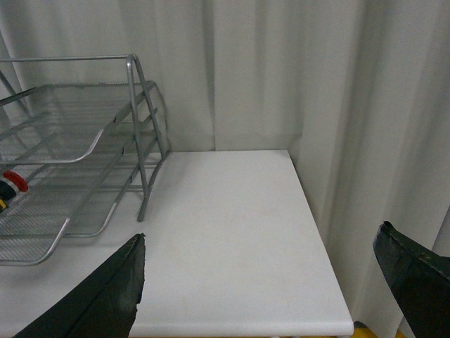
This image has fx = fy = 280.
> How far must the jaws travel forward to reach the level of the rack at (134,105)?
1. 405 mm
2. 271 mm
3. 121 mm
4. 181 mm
1.
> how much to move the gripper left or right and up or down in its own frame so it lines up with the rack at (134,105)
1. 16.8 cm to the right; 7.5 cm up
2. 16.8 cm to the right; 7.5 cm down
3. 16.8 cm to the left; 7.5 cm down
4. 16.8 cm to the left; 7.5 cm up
3.
